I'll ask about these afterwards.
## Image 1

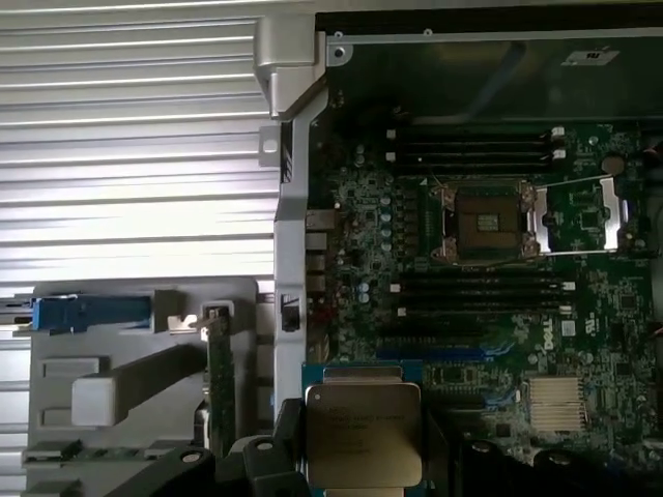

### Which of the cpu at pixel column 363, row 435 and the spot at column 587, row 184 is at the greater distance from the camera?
The spot at column 587, row 184.

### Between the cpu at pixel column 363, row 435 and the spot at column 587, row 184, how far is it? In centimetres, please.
About 35.5 cm.

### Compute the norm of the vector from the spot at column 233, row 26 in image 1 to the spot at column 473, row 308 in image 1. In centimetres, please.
About 36.8 cm.

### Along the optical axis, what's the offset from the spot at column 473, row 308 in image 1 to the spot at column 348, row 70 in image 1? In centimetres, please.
About -10.4 cm.

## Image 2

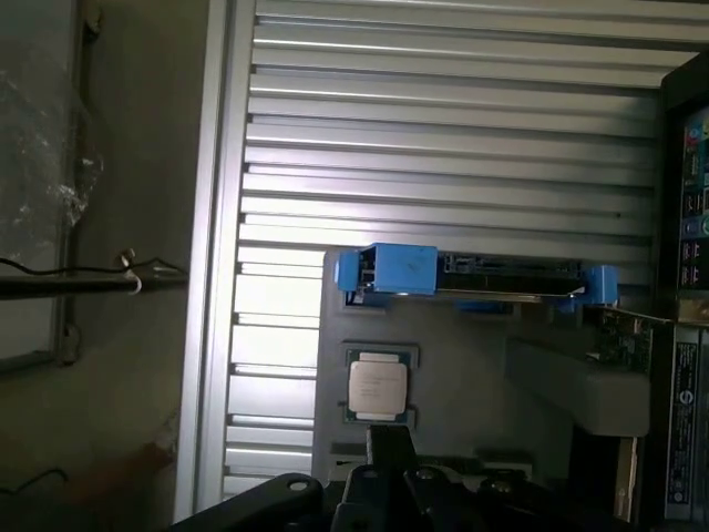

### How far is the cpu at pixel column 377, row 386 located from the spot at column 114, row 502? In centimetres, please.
About 110.1 cm.

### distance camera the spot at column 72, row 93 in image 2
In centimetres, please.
About 100.1 cm.

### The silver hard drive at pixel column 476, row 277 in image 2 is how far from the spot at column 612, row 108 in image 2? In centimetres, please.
About 25.1 cm.

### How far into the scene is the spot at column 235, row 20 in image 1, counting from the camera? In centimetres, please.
About 41.9 cm.

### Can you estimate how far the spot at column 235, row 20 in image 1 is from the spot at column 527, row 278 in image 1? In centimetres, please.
About 38.5 cm.

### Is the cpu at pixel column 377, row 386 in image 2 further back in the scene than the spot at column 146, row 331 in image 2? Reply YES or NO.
NO.

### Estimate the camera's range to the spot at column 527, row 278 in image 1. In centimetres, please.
About 36.5 cm.

